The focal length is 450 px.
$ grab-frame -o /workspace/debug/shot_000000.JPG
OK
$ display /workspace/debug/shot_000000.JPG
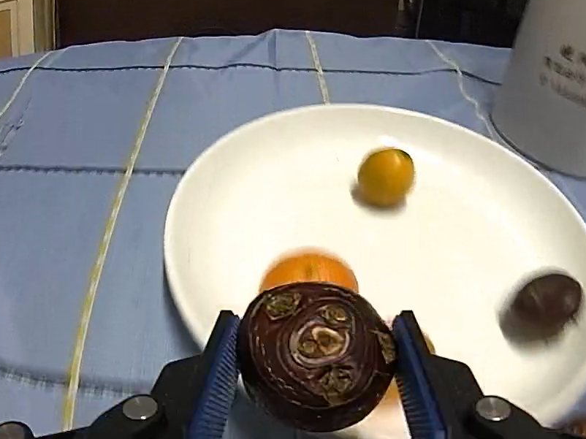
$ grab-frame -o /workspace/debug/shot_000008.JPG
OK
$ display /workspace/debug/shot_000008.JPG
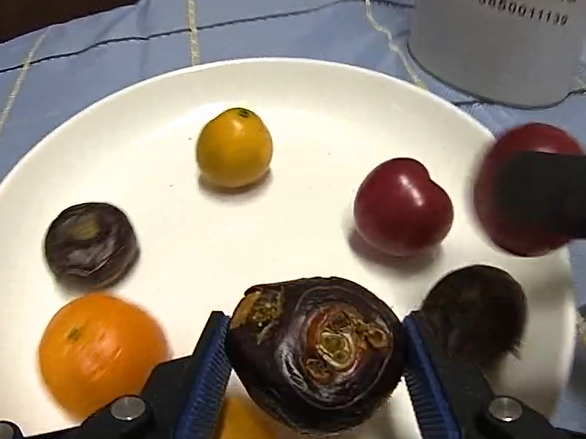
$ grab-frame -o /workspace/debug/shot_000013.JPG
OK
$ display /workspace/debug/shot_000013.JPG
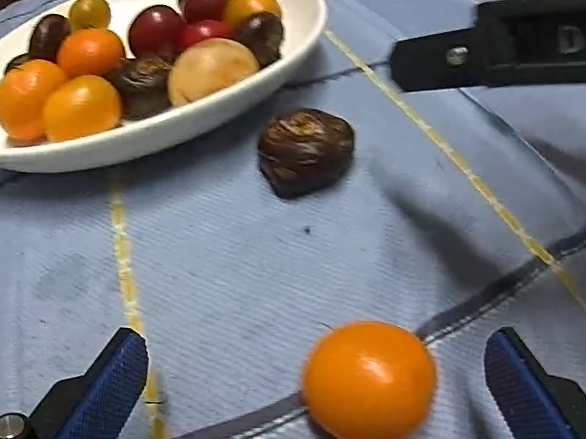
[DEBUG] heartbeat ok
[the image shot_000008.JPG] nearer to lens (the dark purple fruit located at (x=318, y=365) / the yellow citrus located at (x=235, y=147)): dark purple fruit
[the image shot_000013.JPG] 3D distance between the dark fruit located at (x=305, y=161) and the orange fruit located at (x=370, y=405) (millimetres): 105
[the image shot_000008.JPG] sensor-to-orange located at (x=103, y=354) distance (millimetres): 120
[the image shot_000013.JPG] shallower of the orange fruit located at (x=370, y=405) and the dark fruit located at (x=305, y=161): orange fruit
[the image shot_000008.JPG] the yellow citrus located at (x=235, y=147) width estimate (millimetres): 36
